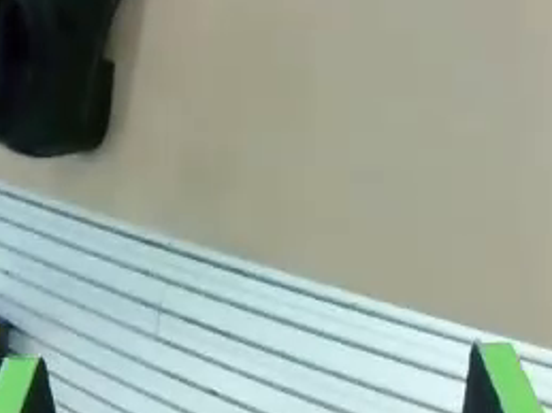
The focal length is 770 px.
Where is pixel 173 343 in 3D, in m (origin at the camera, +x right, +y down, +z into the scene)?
(-0.097, 0.132, 0.729)

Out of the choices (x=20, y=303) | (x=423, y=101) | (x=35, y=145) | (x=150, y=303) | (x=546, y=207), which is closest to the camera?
(x=546, y=207)

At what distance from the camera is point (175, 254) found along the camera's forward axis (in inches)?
28.42

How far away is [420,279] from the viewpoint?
45.3 centimetres

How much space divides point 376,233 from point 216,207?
4.68 inches

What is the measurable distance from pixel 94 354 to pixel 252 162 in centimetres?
37.5

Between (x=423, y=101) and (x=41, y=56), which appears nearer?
(x=423, y=101)

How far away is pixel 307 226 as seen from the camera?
491 millimetres

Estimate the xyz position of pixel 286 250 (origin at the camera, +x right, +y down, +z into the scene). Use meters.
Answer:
(0.007, 0.028, 0.500)

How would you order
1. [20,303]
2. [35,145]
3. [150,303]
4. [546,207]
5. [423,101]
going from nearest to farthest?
[546,207]
[423,101]
[35,145]
[150,303]
[20,303]

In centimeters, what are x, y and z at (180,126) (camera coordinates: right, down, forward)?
(-6.7, -5.6, 53.9)

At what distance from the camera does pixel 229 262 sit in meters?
0.691

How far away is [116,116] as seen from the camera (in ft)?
1.874

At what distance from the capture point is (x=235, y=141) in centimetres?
51.5

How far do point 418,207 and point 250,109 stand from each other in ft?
0.434

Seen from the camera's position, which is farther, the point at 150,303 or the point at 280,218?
the point at 150,303

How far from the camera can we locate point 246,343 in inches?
27.01

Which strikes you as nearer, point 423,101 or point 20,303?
point 423,101

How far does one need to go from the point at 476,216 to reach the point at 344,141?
9.5 cm

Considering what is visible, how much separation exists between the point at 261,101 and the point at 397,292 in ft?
0.499

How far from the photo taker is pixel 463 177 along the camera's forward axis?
0.435 m

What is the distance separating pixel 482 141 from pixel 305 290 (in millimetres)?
263

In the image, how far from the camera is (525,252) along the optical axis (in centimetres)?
41.9
